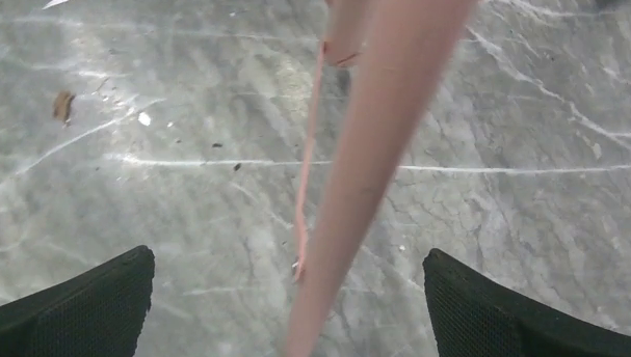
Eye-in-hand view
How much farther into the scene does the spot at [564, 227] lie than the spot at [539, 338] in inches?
8.0 inches

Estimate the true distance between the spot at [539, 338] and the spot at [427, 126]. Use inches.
8.4 inches

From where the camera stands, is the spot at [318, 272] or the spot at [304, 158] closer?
the spot at [318, 272]

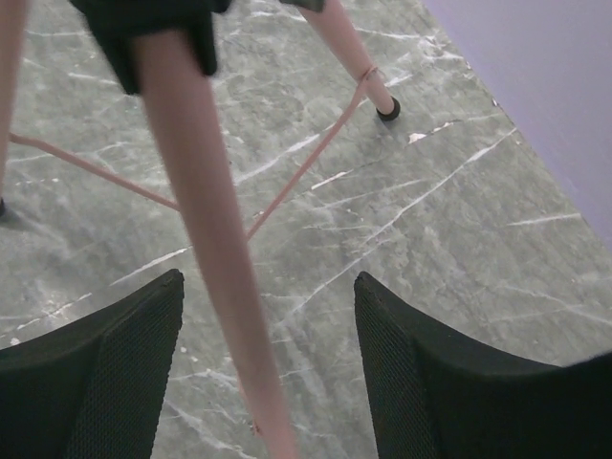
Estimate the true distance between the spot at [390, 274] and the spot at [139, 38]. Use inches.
11.5 inches

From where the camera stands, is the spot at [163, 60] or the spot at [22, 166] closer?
the spot at [163, 60]

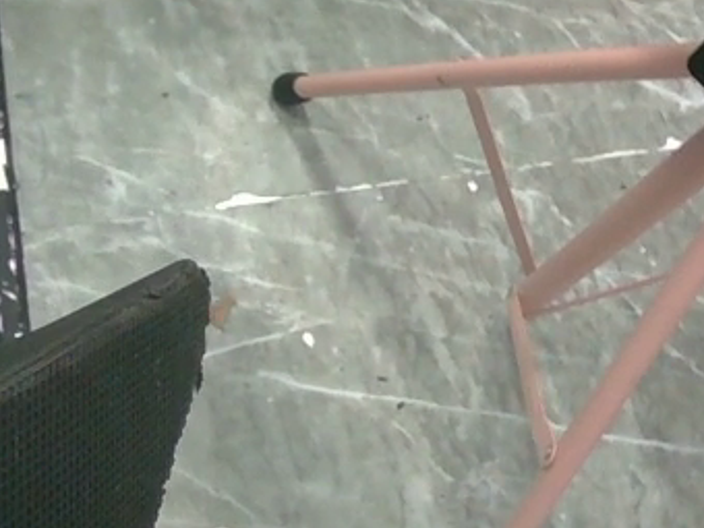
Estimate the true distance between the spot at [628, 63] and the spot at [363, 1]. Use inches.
11.8 inches

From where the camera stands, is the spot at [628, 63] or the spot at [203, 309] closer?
the spot at [203, 309]

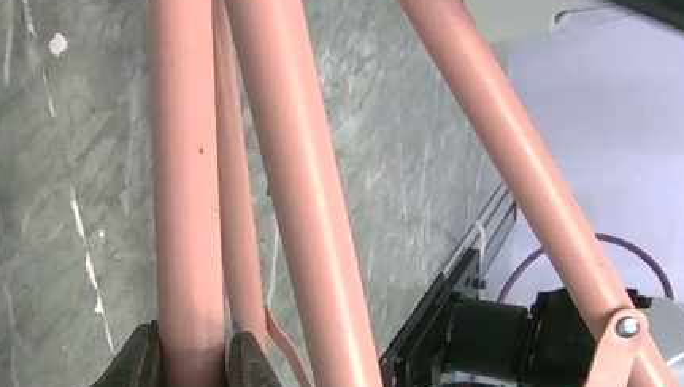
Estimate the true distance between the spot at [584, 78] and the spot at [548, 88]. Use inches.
1.5 inches

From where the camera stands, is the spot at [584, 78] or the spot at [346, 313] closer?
the spot at [346, 313]

